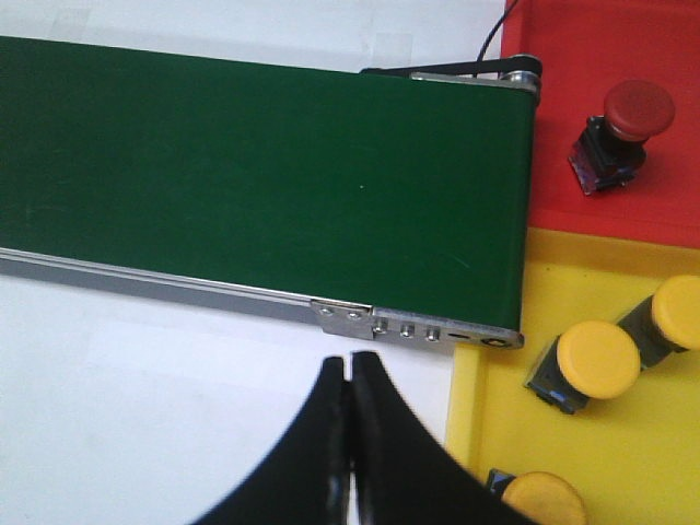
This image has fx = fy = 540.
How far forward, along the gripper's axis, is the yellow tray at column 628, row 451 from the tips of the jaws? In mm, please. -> Around 156mm to go.
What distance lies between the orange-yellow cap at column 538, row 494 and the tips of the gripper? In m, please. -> 0.169m, roughly.
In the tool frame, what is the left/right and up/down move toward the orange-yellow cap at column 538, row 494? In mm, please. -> You'd move 82mm right and 116mm down.
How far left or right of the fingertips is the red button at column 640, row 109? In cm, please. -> From here, 16.2cm right.
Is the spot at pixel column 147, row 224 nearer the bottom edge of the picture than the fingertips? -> No.
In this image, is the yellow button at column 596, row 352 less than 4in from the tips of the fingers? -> No.
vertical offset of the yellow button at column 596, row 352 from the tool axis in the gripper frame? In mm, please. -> Move 68mm down.
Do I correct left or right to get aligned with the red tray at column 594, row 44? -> It's right for the red tray at column 594, row 44.
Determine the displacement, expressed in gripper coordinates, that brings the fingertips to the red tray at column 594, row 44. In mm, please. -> Move 185mm right, 72mm up and 350mm forward.
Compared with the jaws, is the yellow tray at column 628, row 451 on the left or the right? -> right
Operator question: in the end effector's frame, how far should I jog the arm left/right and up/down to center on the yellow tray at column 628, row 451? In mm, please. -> You'd move 158mm right and 148mm down.
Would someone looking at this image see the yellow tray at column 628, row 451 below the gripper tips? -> Yes.
